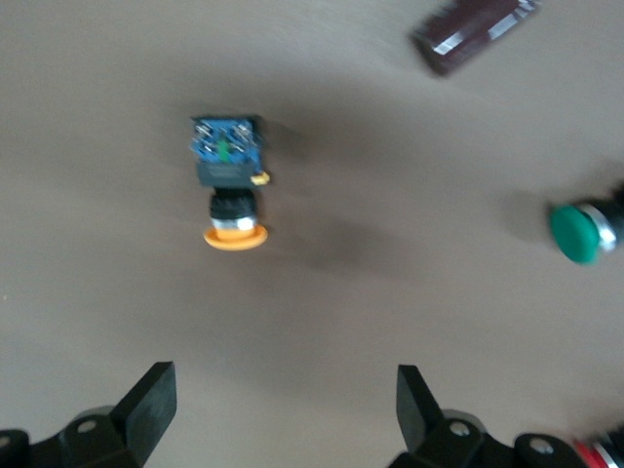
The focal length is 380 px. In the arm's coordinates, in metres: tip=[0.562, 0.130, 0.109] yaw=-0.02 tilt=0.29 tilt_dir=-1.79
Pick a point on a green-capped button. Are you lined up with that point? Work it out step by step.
Green-capped button: at (575, 231)
Where the gripper would land: (306, 257)
Offset right in the image ~ 0.164 m
Offset up in the image ~ 0.031 m
Image right, in the arm's axes = (cos(yaw), sin(yaw)) = (cos(-0.02), sin(-0.02)) = (1.000, -0.020)
Image up, in the arm's axes = (-sin(yaw), cos(yaw)) = (0.020, 1.000)
Move = offset right * image right + offset up * image up = 0.164 * (1.000, -0.020) + 0.031 * (0.020, 1.000) = (0.165, 0.028) m
Target = tip + move = (0.562, 0.130) + (0.165, 0.028) = (0.727, 0.158) m
Distance to move = sqrt(0.165**2 + 0.028**2) = 0.167 m
Lined up (within 0.02 m)? 0.167 >= 0.02, so no
